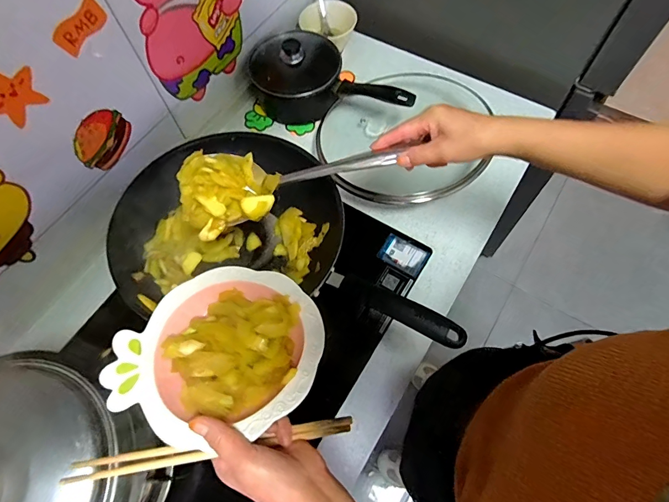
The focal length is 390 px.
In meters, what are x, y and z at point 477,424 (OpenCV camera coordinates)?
(0.134, 0.164, 0.372)

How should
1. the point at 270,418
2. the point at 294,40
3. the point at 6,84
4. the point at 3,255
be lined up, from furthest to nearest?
the point at 294,40, the point at 3,255, the point at 6,84, the point at 270,418

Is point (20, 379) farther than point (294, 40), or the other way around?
point (294, 40)

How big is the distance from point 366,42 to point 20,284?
0.86m

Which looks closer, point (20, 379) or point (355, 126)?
point (20, 379)

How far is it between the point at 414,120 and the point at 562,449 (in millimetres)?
348

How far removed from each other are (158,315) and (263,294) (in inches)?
4.32

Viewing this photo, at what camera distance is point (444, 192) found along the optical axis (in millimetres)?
686

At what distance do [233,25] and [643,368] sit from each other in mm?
822

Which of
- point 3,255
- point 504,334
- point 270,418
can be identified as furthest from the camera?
point 504,334

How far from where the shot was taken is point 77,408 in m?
0.42

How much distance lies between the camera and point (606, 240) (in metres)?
1.52

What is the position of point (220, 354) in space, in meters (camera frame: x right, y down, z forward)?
(-0.107, 0.097, 0.367)

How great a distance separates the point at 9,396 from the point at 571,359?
1.901 feet

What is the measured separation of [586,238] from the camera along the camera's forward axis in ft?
5.08

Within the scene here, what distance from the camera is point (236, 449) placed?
1.044ft

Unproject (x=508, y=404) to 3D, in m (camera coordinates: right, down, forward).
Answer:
(0.161, 0.142, 0.364)

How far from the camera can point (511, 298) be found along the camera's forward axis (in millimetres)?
1531

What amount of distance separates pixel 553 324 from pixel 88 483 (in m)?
1.54

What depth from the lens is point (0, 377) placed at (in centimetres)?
44.1

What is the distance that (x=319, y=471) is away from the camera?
1.094 ft

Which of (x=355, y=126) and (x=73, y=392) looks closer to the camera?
(x=73, y=392)

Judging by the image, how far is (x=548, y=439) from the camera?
0.33 metres
